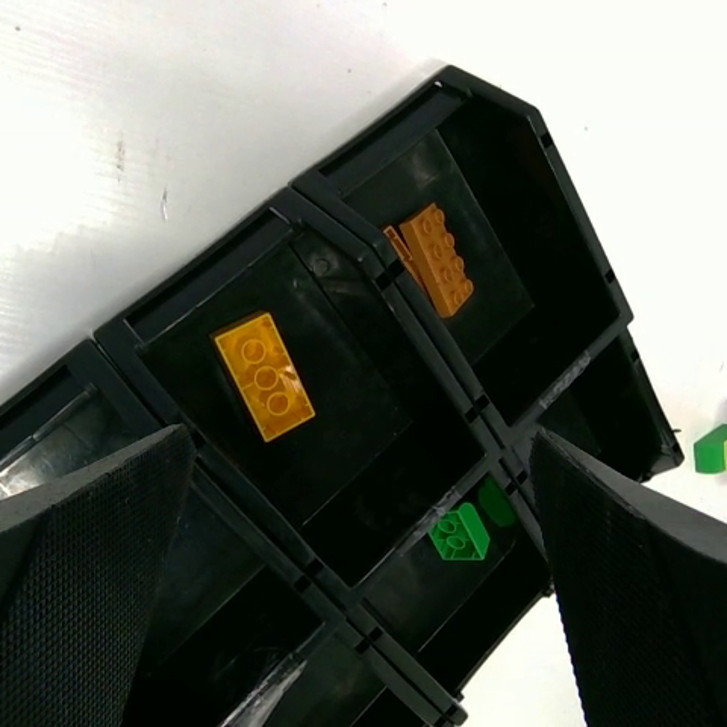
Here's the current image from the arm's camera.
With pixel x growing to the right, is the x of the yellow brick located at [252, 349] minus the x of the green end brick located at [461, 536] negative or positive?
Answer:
Negative
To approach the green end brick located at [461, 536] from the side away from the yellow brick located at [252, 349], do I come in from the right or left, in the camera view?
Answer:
Right
